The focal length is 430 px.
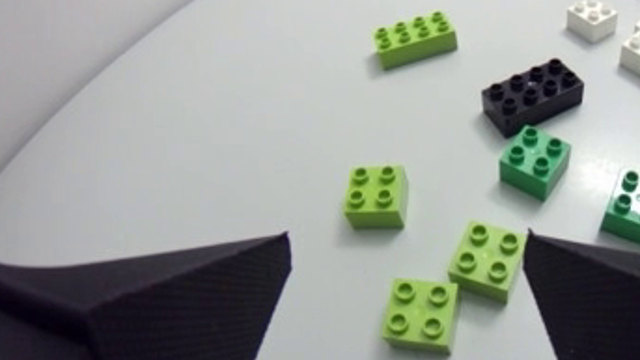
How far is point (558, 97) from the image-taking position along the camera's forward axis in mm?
232

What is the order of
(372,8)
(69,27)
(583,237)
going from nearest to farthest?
(583,237)
(372,8)
(69,27)

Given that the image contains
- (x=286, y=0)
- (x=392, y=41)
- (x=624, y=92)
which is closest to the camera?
(x=624, y=92)

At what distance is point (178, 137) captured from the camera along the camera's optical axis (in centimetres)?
37.1

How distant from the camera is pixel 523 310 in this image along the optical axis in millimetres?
184

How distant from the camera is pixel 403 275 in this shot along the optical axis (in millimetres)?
221

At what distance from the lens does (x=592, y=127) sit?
227 mm

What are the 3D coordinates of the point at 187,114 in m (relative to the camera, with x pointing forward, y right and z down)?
(0.386, -0.127, -0.058)

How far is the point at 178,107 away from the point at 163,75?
0.085 m

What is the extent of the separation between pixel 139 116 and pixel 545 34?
40.1cm

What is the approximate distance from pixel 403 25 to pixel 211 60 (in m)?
0.218

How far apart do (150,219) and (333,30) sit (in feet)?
0.787

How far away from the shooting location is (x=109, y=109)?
1.512 feet

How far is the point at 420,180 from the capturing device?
0.831 feet

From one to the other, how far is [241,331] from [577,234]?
183 millimetres

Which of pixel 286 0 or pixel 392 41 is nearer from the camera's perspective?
pixel 392 41

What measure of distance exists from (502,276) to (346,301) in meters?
0.085

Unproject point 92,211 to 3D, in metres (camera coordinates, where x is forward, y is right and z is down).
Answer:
(0.353, -0.213, 0.034)

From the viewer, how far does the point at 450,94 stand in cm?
28.8

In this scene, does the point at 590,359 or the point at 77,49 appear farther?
the point at 77,49

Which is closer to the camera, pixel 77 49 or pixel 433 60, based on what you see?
pixel 433 60

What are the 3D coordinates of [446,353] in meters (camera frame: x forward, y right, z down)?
(0.187, 0.057, 0.085)

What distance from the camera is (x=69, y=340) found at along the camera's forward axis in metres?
0.053
